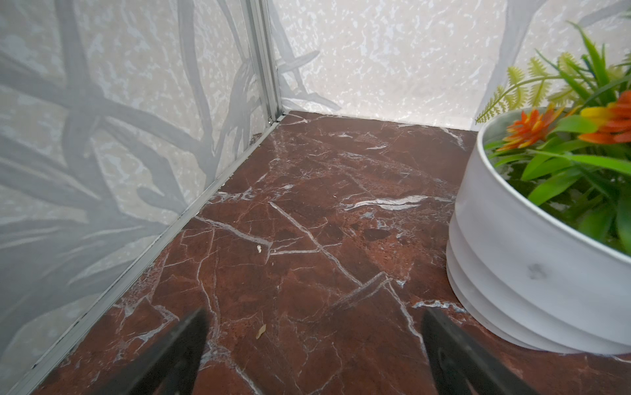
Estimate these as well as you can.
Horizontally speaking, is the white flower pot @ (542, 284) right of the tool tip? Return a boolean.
True
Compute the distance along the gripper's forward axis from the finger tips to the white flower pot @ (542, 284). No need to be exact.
1 cm.
